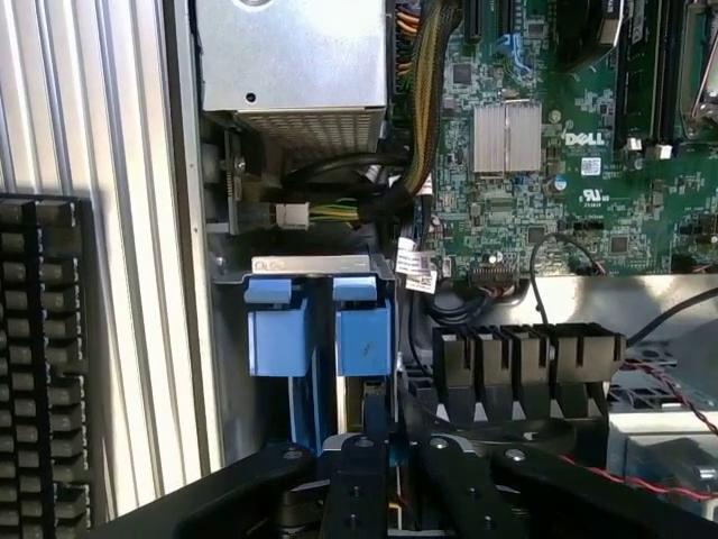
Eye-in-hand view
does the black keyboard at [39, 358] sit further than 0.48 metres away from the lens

Nope

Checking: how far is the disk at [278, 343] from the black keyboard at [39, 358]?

0.237 metres

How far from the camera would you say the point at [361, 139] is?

0.213 metres

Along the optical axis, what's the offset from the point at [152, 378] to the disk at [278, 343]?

-0.174 metres

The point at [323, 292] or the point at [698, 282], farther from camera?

The point at [698, 282]

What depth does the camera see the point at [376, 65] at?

0.148 metres

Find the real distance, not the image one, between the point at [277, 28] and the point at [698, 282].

0.335 metres

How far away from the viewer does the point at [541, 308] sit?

0.282 metres

